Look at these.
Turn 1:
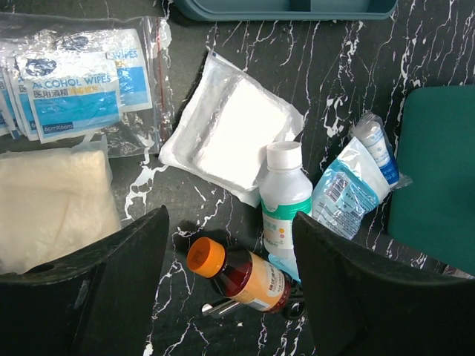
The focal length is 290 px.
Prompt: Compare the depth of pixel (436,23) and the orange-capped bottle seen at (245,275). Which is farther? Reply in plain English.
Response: Between pixel (436,23) and the orange-capped bottle seen at (245,275), the greater distance from the camera belongs to pixel (436,23).

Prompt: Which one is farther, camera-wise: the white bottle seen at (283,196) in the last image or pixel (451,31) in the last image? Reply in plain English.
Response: Depth comparison of the white bottle seen at (283,196) in the last image and pixel (451,31) in the last image: the farther is pixel (451,31) in the last image.

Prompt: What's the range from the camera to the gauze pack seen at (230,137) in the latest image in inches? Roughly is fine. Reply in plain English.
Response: Looking through the camera, the gauze pack seen at (230,137) in the latest image is about 9 in away.

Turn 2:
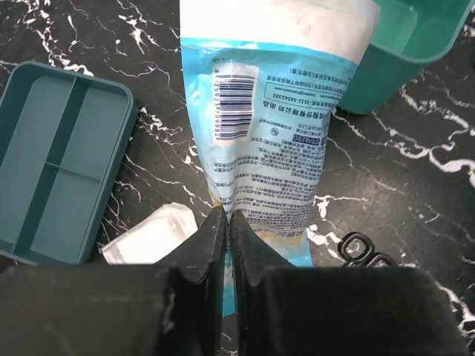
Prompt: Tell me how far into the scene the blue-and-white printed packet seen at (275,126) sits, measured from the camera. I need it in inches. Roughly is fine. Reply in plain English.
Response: The range from the camera to the blue-and-white printed packet seen at (275,126) is 5 in.

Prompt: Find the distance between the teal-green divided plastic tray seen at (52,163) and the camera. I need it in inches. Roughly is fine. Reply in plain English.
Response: The distance from the camera to the teal-green divided plastic tray seen at (52,163) is 13 in.

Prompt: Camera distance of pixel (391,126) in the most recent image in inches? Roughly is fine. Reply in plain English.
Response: The picture puts pixel (391,126) in the most recent image at a depth of 12 in.

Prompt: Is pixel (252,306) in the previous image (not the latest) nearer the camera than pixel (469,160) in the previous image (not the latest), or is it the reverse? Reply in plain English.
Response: Between pixel (252,306) in the previous image (not the latest) and pixel (469,160) in the previous image (not the latest), the one that comes first in depth is pixel (252,306) in the previous image (not the latest).

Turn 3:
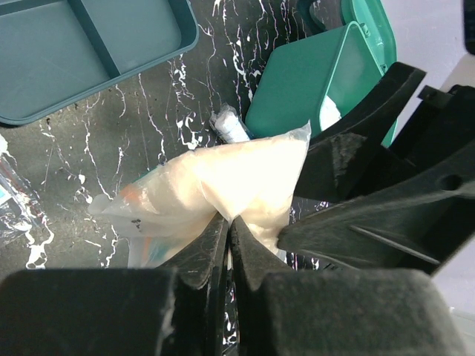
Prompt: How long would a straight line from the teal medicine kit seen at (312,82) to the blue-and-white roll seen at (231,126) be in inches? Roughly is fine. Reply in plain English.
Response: In the real scene, the teal medicine kit seen at (312,82) and the blue-and-white roll seen at (231,126) are separated by 4 in, point to point.

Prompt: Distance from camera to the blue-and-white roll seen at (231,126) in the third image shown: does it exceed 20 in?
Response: no

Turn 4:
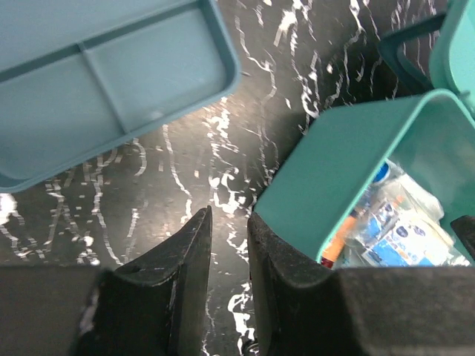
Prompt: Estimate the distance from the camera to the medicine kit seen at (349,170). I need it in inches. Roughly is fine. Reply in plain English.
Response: The distance between the lens and the medicine kit seen at (349,170) is 8 in.

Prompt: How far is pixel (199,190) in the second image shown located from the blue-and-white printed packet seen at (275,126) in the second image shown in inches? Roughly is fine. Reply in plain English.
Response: The estimated distance from the blue-and-white printed packet seen at (275,126) in the second image shown to pixel (199,190) in the second image shown is 8 in.

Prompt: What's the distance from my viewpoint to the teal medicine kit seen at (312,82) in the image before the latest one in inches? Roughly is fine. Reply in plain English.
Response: From the lens, the teal medicine kit seen at (312,82) in the image before the latest one is about 14 in away.

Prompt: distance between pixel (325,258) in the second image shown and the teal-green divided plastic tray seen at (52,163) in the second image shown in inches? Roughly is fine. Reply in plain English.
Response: Measured point to point, pixel (325,258) in the second image shown and the teal-green divided plastic tray seen at (52,163) in the second image shown are 13 in apart.

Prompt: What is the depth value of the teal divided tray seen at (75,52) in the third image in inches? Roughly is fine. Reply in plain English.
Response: The z-distance from the camera to the teal divided tray seen at (75,52) in the third image is 10 in.

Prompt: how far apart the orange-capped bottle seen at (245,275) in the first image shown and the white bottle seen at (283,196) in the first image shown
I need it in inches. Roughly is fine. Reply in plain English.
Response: The real-world distance between the orange-capped bottle seen at (245,275) in the first image shown and the white bottle seen at (283,196) in the first image shown is approximately 3 in.

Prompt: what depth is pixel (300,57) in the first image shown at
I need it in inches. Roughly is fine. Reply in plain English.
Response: The distance from the camera to pixel (300,57) in the first image shown is 10 in.

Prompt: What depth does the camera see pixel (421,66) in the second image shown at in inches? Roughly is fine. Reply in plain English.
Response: The picture puts pixel (421,66) in the second image shown at a depth of 8 in.

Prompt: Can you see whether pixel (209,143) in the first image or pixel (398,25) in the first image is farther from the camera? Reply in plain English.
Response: Comparing how far pixel (209,143) in the first image and pixel (398,25) in the first image are from the camera, the farther is pixel (398,25) in the first image.

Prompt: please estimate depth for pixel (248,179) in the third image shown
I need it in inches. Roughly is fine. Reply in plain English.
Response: From the lens, pixel (248,179) in the third image shown is about 5 in away.

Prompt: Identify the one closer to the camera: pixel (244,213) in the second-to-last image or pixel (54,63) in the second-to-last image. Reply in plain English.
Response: In the depth comparison of pixel (244,213) in the second-to-last image and pixel (54,63) in the second-to-last image, the closer one is pixel (244,213) in the second-to-last image.

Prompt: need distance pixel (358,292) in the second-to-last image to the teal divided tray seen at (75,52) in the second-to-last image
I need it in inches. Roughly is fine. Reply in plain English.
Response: The estimated distance from the teal divided tray seen at (75,52) in the second-to-last image to pixel (358,292) in the second-to-last image is 12 in.

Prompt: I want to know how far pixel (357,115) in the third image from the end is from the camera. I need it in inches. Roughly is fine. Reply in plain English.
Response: Pixel (357,115) in the third image from the end has a depth from the camera of 13 in.

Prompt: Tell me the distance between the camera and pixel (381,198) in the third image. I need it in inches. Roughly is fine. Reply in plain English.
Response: Looking through the camera, pixel (381,198) in the third image is about 5 in away.

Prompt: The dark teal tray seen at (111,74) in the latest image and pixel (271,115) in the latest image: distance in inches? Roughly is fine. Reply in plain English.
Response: A string stretched from the dark teal tray seen at (111,74) in the latest image to pixel (271,115) in the latest image would measure 6 in.

